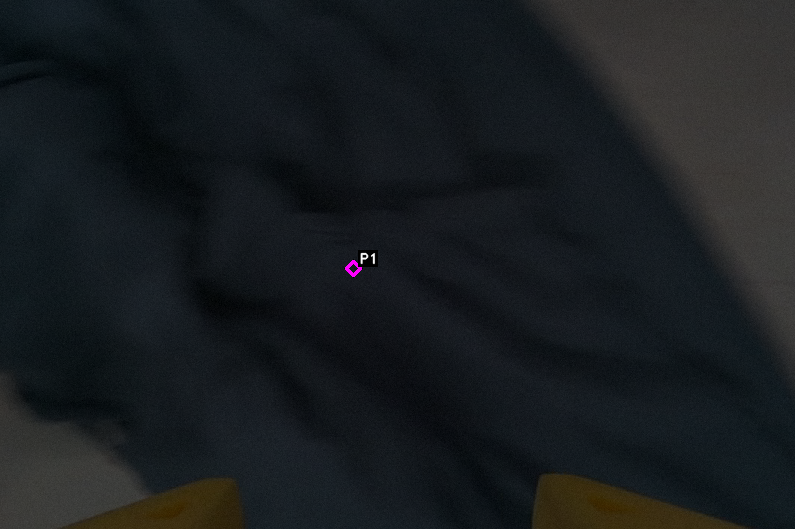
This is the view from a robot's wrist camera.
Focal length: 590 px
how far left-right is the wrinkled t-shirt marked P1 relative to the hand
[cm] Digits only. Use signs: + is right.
-1.1
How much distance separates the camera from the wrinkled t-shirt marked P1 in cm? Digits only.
23.9
